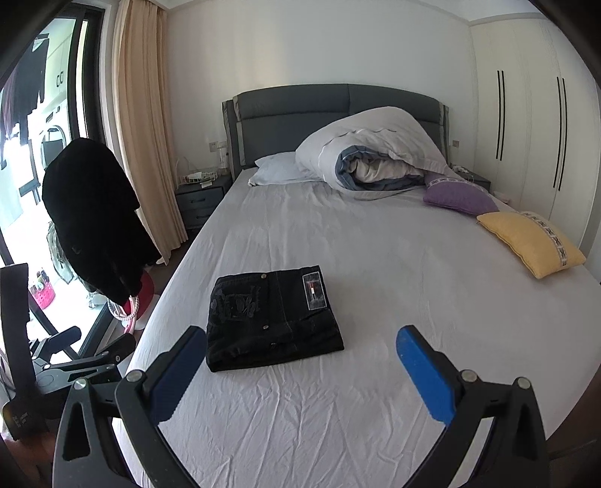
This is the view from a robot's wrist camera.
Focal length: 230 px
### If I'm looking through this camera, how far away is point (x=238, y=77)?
about 70.7 inches

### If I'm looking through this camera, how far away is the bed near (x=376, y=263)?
about 25.1 inches

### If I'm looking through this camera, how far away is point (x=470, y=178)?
about 81.3 inches

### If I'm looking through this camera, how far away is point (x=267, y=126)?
about 76.4 inches

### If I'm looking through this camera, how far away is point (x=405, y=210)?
about 37.8 inches

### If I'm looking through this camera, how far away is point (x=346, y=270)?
about 24.4 inches

